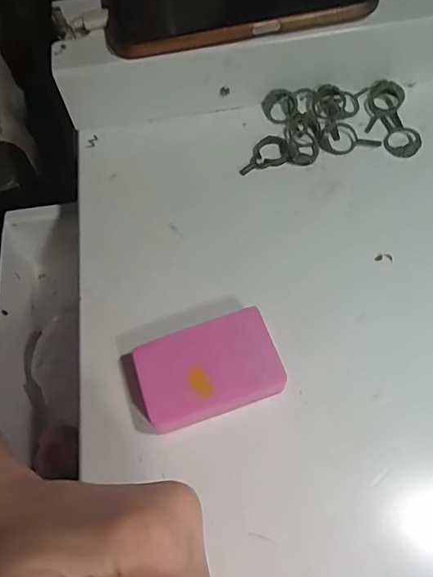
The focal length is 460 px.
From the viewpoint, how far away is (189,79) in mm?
307

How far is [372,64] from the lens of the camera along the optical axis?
31.4cm

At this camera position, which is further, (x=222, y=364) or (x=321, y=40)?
(x=321, y=40)

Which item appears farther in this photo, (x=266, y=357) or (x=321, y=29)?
(x=321, y=29)

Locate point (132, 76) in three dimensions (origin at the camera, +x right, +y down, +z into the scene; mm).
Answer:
(-52, -130, 300)

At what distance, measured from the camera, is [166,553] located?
11.6cm

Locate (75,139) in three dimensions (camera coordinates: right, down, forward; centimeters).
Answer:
(-9.7, -10.2, 33.2)

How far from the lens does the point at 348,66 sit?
31.4cm

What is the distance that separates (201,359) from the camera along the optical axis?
0.739ft

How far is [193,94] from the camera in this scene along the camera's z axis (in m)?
0.316

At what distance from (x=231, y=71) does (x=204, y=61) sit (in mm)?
19

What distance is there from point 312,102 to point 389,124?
2.08 inches

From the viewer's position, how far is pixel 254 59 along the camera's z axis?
0.993ft

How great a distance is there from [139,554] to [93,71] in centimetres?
27.2

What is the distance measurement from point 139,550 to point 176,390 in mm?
106

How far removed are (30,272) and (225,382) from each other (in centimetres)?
24.7

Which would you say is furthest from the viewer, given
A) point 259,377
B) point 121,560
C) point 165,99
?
point 165,99

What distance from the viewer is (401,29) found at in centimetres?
30.0

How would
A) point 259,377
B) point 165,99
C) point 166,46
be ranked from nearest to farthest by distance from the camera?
point 259,377, point 166,46, point 165,99

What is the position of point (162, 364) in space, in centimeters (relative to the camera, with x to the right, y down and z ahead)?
(-2.6, 3.8, 22.5)

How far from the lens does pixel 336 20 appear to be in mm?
294

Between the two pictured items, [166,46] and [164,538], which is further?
[166,46]

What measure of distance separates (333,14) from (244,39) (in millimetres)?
55
